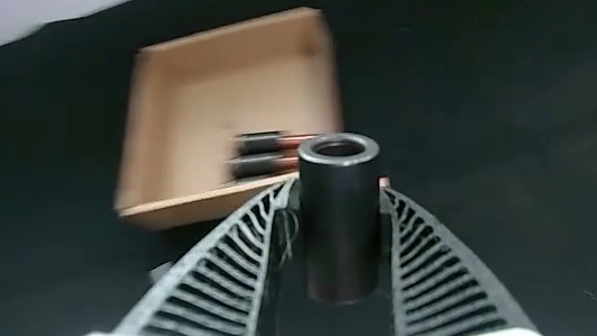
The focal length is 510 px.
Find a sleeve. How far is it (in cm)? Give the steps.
Pixel: (339, 239)
Endpoints: (337, 134), (344, 303)
Apparent size = √((344 - 337)² + (303 - 134)²) = 169 px
True size ≈ 4.2 cm
Distance from the camera = focal length × true size / apparent size = 510 × 4.2 / 169 = 12.7 cm
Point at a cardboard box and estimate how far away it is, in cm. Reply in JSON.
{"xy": [209, 105], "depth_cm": 46.6}
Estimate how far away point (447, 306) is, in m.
0.09
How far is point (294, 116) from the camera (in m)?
0.43
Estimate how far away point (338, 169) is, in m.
0.12
